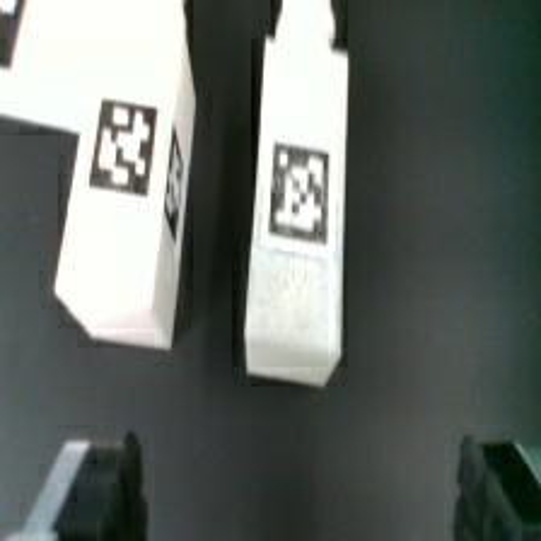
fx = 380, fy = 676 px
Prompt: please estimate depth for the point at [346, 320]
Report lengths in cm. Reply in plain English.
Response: Looks like 15 cm.

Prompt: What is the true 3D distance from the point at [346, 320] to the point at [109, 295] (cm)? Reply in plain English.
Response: 9 cm

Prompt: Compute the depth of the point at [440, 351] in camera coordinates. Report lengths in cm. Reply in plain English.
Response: It's roughly 15 cm from the lens.

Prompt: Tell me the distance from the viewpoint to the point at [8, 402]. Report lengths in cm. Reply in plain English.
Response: Close to 14 cm.

